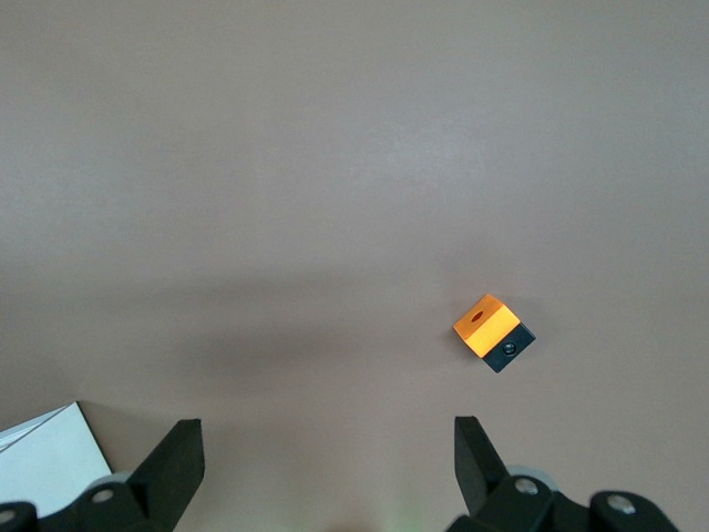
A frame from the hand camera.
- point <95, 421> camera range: 26 inches
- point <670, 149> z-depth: 23 inches
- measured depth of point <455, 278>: 25 inches
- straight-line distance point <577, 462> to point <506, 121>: 21 inches
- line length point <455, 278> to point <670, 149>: 14 inches
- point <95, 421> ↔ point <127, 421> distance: 2 inches
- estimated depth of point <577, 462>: 26 inches
